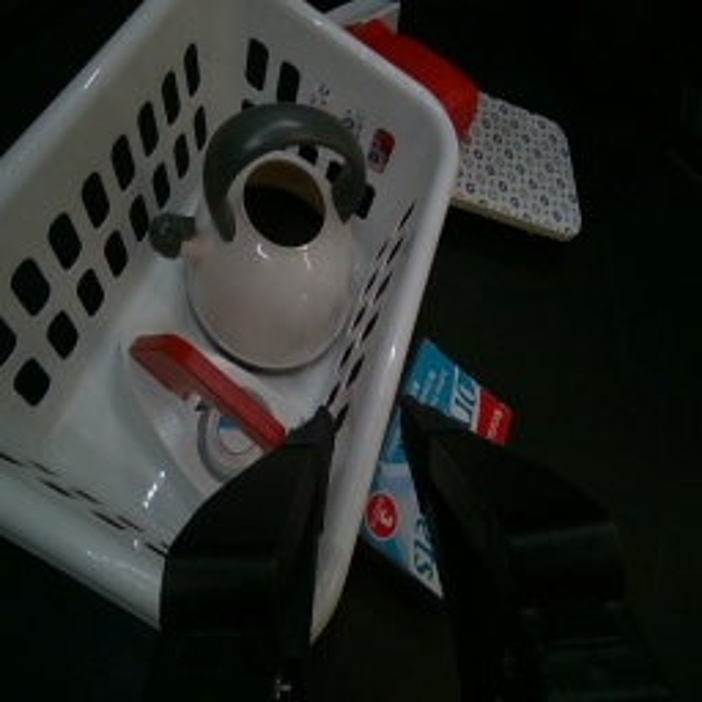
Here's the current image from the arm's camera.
Prompt: please estimate depth for the spot at column 462, row 316
Give it in cm. A rough figure will do.
Response: ~36 cm

Prompt: What is the true 3D distance from the white basket at column 113, row 415 to the spot at column 494, row 371? Give it in cm. A rough figure will do.
Response: ~27 cm

Prompt: Is the white basket at column 113, row 415 in excess of 60 cm from the lens? (Y/N)
Response: N

Prompt: What's the depth of the spot at column 9, row 242 in this frame? Give it in cm. A rough figure will do.
Response: ~19 cm

Prompt: Would you say the spot at column 366, row 281 sits under 50 cm away from the camera? (Y/N)
Response: Y

Prompt: Along the viewing direction, how far away is the spot at column 50, row 45? Give it in cm. A rough figure will do.
Response: ~33 cm

Prompt: If you measured from the camera, would the spot at column 494, row 371 or the spot at column 182, row 69 be closer?
Response: the spot at column 182, row 69

